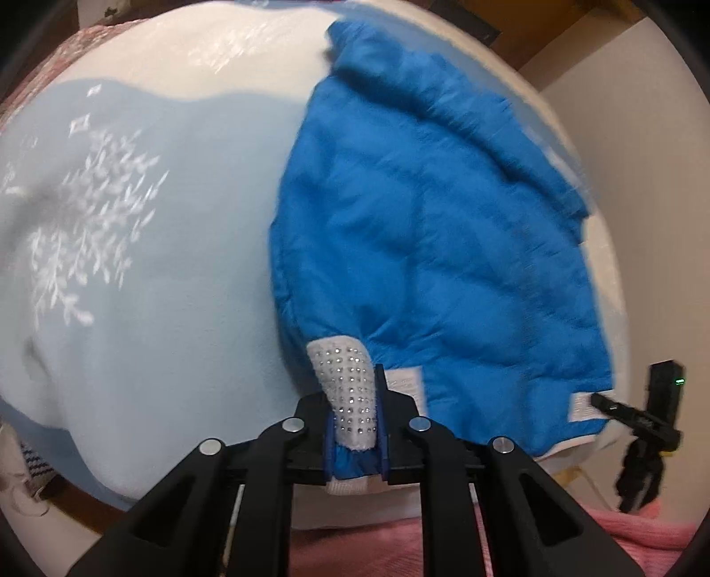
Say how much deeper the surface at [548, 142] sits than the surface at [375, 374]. 41.5 cm
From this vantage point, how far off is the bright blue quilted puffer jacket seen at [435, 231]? 19.1 cm
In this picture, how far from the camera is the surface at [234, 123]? 17.9 cm
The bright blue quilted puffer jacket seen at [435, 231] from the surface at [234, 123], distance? 19.2 cm
